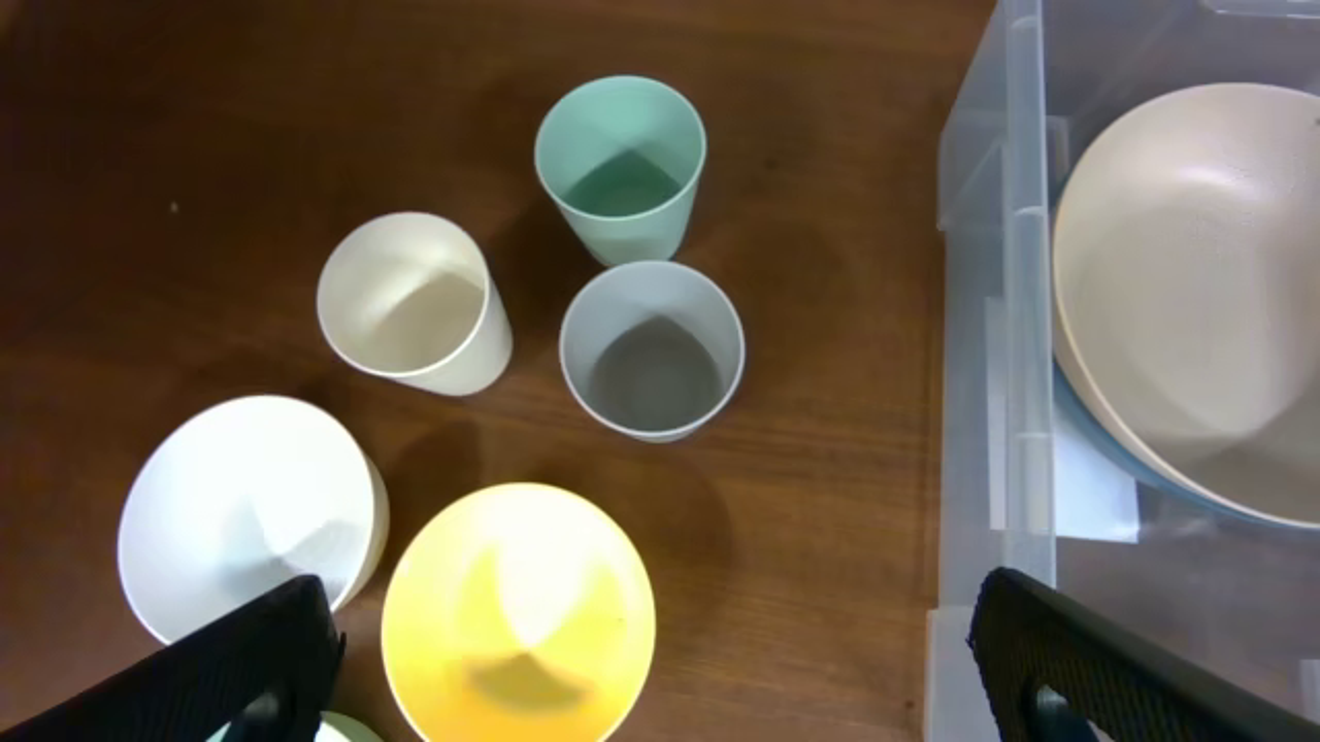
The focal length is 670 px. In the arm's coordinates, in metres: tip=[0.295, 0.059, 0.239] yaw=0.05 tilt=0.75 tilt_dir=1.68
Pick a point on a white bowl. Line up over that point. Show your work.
White bowl: at (258, 506)
Where the gripper would land: (684, 582)
Gap right in the picture ≈ -0.227 m
Gap up in the picture ≈ 0.035 m
Picture right, in the arm's axes = (cos(yaw), sin(yaw)) = (cos(0.05), sin(0.05)) = (0.999, 0.050)
Picture up, in the arm's axes = (-sin(yaw), cos(yaw)) = (-0.050, 0.999)
Move = gap right * picture right + gap up * picture up = -0.227 * (0.999, 0.050) + 0.035 * (-0.050, 0.999) = (-0.229, 0.024) m
Goal = tip + move = (0.295, 0.059) + (-0.229, 0.024) = (0.066, 0.083) m
Length of the move = sqrt((-0.229)^2 + 0.024^2) = 0.230 m
Lined up before the move (within 0.02 m)? 0.230 >= 0.02, so no
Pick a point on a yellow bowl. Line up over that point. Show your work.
Yellow bowl: at (520, 604)
Where the gripper would land: (684, 582)
Gap right in the picture ≈ -0.082 m
Gap up in the picture ≈ -0.012 m
Picture right, in the arm's axes = (cos(yaw), sin(yaw)) = (cos(0.05), sin(0.05)) = (0.999, 0.050)
Picture up, in the arm's axes = (-sin(yaw), cos(yaw)) = (-0.050, 0.999)
Move = gap right * picture right + gap up * picture up = -0.082 * (0.999, 0.050) + (-0.012) * (-0.050, 0.999) = (-0.081, -0.016) m
Goal = tip + move = (0.295, 0.059) + (-0.081, -0.016) = (0.214, 0.043) m
Length of the move = sqrt((-0.081)^2 + (-0.016)^2) = 0.083 m
Lined up before the move (within 0.02 m)? 0.083 >= 0.02, so no
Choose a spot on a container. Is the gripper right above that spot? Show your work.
Container: at (1203, 580)
Where the gripper would land: (684, 582)
Gap right in the picture ≈ 0.253 m
Gap up in the picture ≈ 0.002 m
Picture right, in the arm's axes = (cos(yaw), sin(yaw)) = (cos(0.05), sin(0.05)) = (0.999, 0.050)
Picture up, in the arm's axes = (-sin(yaw), cos(yaw)) = (-0.050, 0.999)
Move = gap right * picture right + gap up * picture up = 0.253 * (0.999, 0.050) + 0.002 * (-0.050, 0.999) = (0.253, 0.015) m
Goal = tip + move = (0.295, 0.059) + (0.253, 0.015) = (0.548, 0.074) m
Length of the move = sqrt(0.253^2 + 0.015^2) = 0.253 m
Lined up (within 0.02 m)? 0.253 >= 0.02, so no
